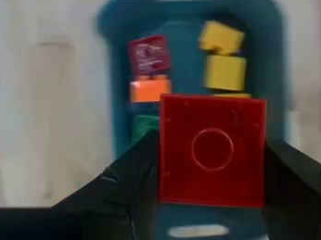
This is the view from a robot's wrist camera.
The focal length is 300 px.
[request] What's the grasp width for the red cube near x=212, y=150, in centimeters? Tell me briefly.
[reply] 3.1 centimeters or so.
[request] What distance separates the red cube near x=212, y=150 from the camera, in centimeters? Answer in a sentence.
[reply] Its depth is about 8.6 centimeters.
